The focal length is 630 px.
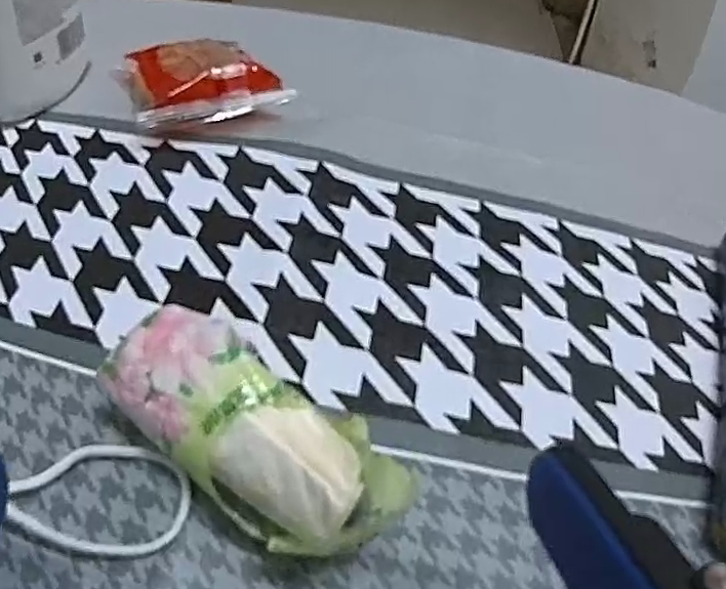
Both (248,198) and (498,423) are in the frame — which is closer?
(498,423)

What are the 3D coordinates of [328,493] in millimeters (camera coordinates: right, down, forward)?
(-7, 44, 133)

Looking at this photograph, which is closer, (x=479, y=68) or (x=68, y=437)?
(x=68, y=437)

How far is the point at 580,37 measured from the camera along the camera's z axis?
1.84 m

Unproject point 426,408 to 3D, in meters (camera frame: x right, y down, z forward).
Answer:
(0.020, 0.036, 0.195)

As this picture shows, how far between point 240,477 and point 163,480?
3.8 centimetres

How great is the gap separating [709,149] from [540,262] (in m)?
0.18

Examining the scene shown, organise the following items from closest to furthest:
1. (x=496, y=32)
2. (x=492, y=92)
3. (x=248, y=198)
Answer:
(x=248, y=198) < (x=492, y=92) < (x=496, y=32)

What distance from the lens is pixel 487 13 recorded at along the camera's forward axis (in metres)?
2.34

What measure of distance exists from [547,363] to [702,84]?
1.14 meters

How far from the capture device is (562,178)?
289mm

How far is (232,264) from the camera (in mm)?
225

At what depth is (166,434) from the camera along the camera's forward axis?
15.0cm

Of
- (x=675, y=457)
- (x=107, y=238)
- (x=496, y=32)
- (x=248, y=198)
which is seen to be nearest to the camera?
(x=675, y=457)

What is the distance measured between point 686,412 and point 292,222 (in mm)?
168

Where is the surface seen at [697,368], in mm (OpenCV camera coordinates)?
(133, 30, 221)

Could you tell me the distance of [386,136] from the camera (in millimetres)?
291

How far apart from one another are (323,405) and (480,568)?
0.07 metres

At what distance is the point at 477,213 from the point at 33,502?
20.1 cm

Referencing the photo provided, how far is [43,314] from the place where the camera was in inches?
7.76

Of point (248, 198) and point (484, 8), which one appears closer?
point (248, 198)

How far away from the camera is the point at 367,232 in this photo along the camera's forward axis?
9.68 inches

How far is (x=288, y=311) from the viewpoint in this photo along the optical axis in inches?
8.41
